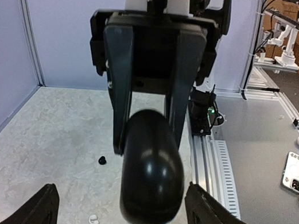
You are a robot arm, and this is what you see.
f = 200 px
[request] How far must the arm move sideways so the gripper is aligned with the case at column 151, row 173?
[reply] 0.4 inches to the right.
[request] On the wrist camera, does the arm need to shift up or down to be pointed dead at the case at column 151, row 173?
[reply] Up.
